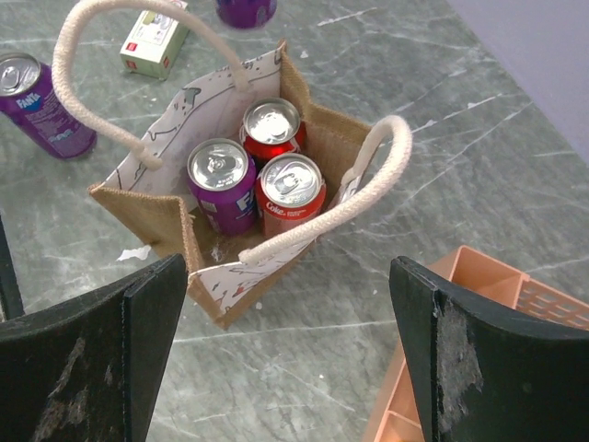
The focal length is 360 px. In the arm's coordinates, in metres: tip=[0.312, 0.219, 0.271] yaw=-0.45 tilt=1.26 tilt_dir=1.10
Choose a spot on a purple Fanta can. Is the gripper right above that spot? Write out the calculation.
Purple Fanta can: at (242, 14)
Spot straight below the gripper: (282, 323)
Gap right in the picture ≈ -0.048 m
Gap up in the picture ≈ 0.281 m
Picture right, in the arm's axes = (cos(yaw), sin(yaw)) = (cos(-0.45), sin(-0.45)) = (0.900, -0.435)
Picture up, in the arm's axes = (-sin(yaw), cos(yaw)) = (0.435, 0.900)
Move = gap right × picture right + gap up × picture up = -0.048 × (0.900, -0.435) + 0.281 × (0.435, 0.900) = (0.079, 0.274) m
Target = tip + move = (0.312, 0.219) + (0.079, 0.274) = (0.391, 0.493) m
Length of the move = √(0.079² + 0.274²) = 0.285 m
Lined up (within 0.02 m)? 0.285 ≥ 0.02, so no
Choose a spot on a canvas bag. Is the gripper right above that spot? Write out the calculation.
Canvas bag: at (232, 271)
Spot straight below the gripper: (282, 323)
Gap right in the picture ≈ -0.041 m
Gap up in the picture ≈ 0.026 m
Picture right, in the arm's axes = (cos(yaw), sin(yaw)) = (cos(-0.45), sin(-0.45)) = (0.900, -0.435)
Picture up, in the arm's axes = (-sin(yaw), cos(yaw)) = (0.435, 0.900)
Move = gap right × picture right + gap up × picture up = -0.041 × (0.900, -0.435) + 0.026 × (0.435, 0.900) = (-0.026, 0.041) m
Target = tip + move = (0.312, 0.219) + (-0.026, 0.041) = (0.286, 0.260) m
Length of the move = √((-0.026)² + 0.041²) = 0.049 m
Lined up (within 0.02 m)? 0.049 ≥ 0.02, so no
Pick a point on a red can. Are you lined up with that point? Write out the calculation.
Red can: at (291, 191)
Spot straight below the gripper: (282, 323)
Gap right in the picture ≈ 0.004 m
Gap up in the picture ≈ 0.102 m
Picture right, in the arm's axes = (cos(yaw), sin(yaw)) = (cos(-0.45), sin(-0.45)) = (0.900, -0.435)
Picture up, in the arm's axes = (-sin(yaw), cos(yaw)) = (0.435, 0.900)
Move = gap right × picture right + gap up × picture up = 0.004 × (0.900, -0.435) + 0.102 × (0.435, 0.900) = (0.048, 0.090) m
Target = tip + move = (0.312, 0.219) + (0.048, 0.090) = (0.360, 0.309) m
Length of the move = √(0.048² + 0.090²) = 0.102 m
Lined up (within 0.02 m)? 0.102 ≥ 0.02, so no
